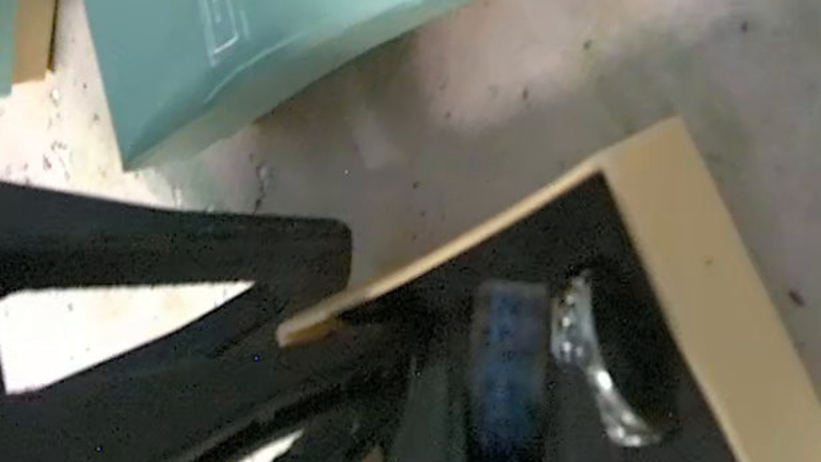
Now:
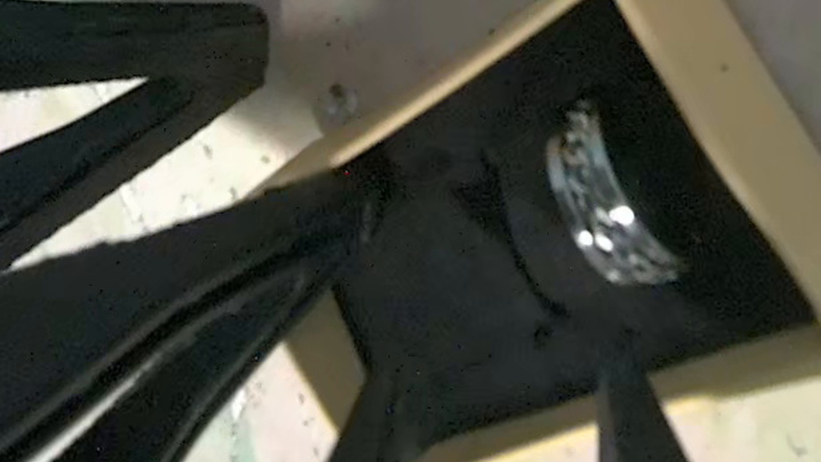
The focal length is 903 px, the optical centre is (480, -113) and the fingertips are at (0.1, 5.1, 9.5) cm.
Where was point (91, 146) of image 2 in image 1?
[203, 344]
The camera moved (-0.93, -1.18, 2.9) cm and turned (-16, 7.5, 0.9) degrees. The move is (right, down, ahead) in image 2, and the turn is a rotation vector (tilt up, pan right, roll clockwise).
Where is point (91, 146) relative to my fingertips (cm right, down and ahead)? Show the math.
Same point in image 1: (203, 344)
Lens distortion: small, but non-square pixels can throw off triangulation
Depth by eye ≈ 13.3 cm
Right of the camera ≈ -5.8 cm
Down from the camera ≈ 3.6 cm
Offset = (right, down, depth) - fingertips = (-5.8, 3.6, 13.3) - (0.1, 5.1, 9.5) = (-5.9, -1.5, 3.8) cm
Between the fingers? no
